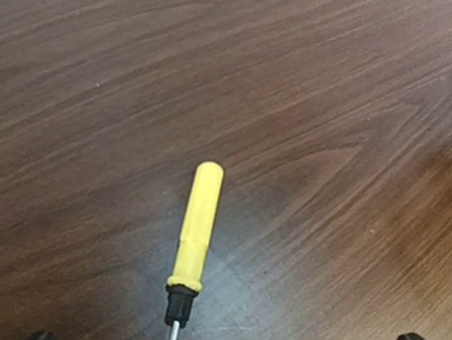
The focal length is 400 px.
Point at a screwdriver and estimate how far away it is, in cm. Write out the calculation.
Position in the image: (184, 284)
Endpoints: (167, 280), (200, 288)
Span in the image = sqrt((200 - 167)^2 + (288 - 280)^2) = 34 px
Real span ≈ 1.8 cm
Distance = focal length * real span / span in the image = 400 * 1.8 / 34 = 21.2 cm
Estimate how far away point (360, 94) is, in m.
0.318
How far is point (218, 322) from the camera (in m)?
0.214
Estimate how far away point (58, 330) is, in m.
0.200
